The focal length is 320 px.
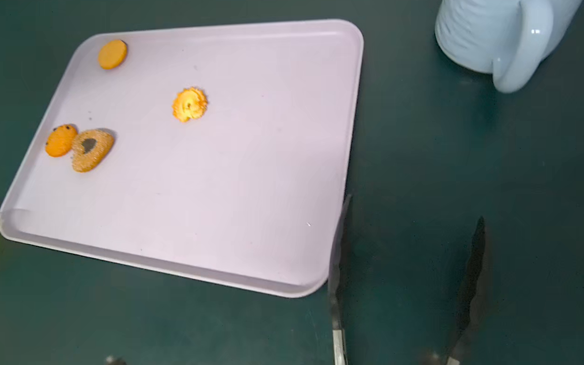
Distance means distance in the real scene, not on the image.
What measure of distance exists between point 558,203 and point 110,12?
1.871ft

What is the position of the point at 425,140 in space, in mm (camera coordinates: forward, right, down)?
(287, 116, -34)

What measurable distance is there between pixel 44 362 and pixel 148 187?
0.583 feet

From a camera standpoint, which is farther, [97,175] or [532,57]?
[97,175]

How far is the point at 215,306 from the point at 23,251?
23.9 centimetres

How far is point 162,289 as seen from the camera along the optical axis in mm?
277

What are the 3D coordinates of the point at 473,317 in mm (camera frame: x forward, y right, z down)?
(217, 121, 85)

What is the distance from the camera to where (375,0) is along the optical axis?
365 mm

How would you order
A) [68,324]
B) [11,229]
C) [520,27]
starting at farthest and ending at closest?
[11,229]
[68,324]
[520,27]

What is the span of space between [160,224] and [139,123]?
0.13m

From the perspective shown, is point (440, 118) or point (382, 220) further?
point (440, 118)

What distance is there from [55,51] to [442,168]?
1.761ft

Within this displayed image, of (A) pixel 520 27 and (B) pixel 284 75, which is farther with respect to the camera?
(B) pixel 284 75

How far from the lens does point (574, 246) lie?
0.763 ft

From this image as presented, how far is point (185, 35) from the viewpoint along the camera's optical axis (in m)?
0.41

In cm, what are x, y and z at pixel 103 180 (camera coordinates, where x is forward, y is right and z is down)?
(33.8, -21.0, -0.2)

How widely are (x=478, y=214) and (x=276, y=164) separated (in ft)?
0.56

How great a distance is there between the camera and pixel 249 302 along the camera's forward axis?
25.8 centimetres

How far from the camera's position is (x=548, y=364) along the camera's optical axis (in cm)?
20.8

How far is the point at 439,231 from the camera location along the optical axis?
0.25 meters

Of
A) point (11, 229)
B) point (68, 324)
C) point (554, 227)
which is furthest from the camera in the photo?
point (11, 229)

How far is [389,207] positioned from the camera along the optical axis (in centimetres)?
26.9

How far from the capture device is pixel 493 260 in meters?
0.24
